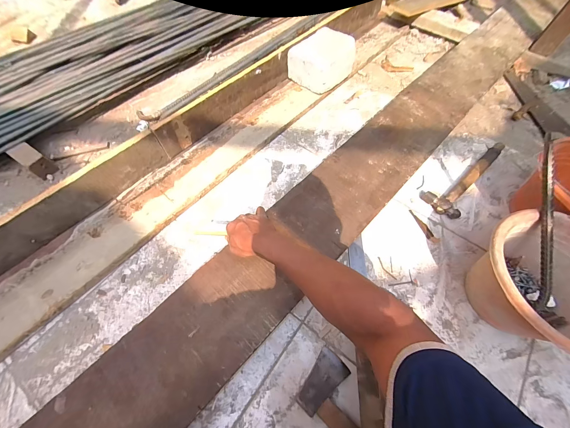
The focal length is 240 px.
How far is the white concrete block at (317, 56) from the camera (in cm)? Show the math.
Edges: (287, 60), (355, 60)
Real size across the view: about 22.8 cm
Size in the image = 355 - 287 = 68 px
Depth = focal length * real size / size in the image = 240 * 22.8 / 68 = 80.5 cm
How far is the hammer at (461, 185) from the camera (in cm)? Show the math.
Edges: (420, 199), (505, 145)
Real size across the view: about 28.0 cm
Size in the image = sqrt((505 - 420)^2 + (199 - 145)^2) = 101 px
Depth = focal length * real size / size in the image = 240 * 28.0 / 101 = 66.5 cm
